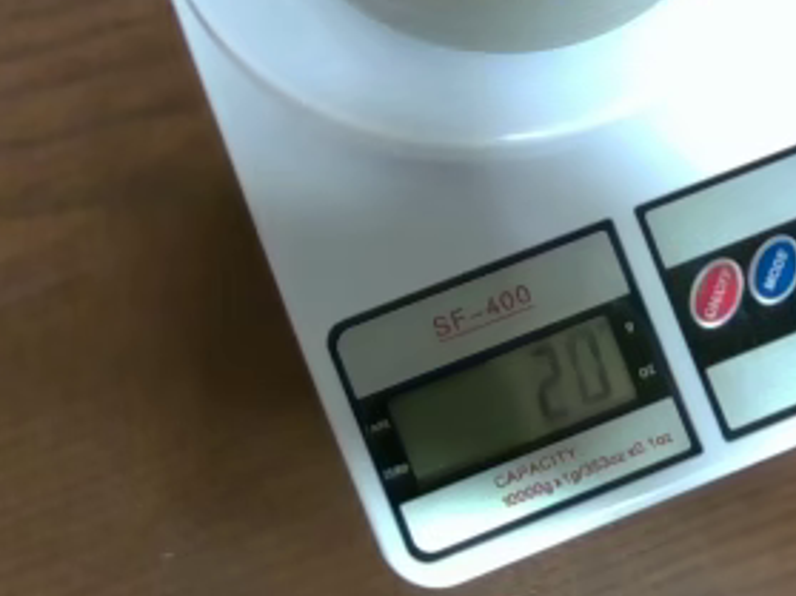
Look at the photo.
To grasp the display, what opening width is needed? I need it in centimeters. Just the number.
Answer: 2.0
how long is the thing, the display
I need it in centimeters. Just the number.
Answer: 5.1
